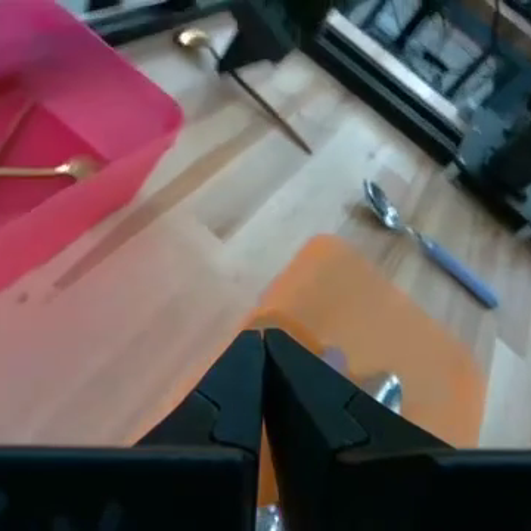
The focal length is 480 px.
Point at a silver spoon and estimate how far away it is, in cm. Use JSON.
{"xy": [378, 204], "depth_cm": 42.6}
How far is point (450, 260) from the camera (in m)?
0.43
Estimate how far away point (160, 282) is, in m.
0.29
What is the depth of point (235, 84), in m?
0.46
